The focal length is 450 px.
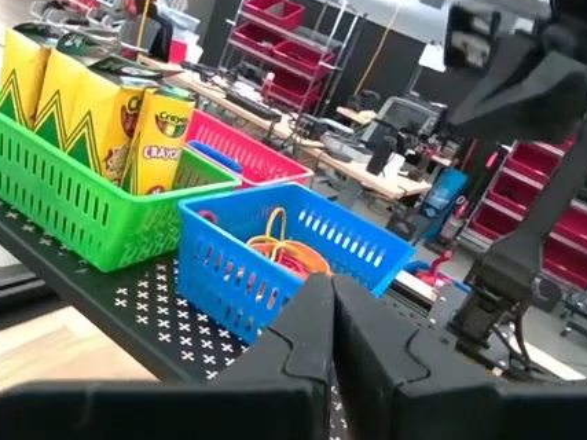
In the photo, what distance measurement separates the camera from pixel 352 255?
1.137 ft

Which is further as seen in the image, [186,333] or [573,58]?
[573,58]

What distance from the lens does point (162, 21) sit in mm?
2418

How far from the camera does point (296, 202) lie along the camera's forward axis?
36.2 centimetres

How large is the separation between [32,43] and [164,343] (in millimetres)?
186

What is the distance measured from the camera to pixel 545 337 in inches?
125.59

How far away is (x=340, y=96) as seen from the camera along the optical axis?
15.063 ft

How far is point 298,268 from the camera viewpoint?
0.31 m

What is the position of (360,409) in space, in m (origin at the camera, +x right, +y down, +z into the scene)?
(0.012, 0.033, 0.077)

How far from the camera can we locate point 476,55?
1.133ft

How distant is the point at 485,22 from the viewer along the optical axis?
0.33m

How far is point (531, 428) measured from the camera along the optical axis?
0.04 metres

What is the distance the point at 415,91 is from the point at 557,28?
4318 mm

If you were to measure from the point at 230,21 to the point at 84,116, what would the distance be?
515.5 centimetres

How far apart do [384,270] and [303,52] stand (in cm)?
460.0

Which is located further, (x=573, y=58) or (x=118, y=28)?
(x=118, y=28)

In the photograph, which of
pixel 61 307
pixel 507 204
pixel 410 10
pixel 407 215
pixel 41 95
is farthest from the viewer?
pixel 410 10

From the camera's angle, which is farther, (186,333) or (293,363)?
(186,333)

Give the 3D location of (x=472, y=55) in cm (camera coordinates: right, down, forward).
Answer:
(14.0, -12.9, 34.8)

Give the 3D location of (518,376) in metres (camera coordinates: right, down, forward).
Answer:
(0.316, 0.219, 0.623)

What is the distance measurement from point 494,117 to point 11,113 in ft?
0.97

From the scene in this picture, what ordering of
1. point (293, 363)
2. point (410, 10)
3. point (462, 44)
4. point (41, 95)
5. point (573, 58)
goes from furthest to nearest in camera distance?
point (410, 10) → point (462, 44) → point (573, 58) → point (41, 95) → point (293, 363)
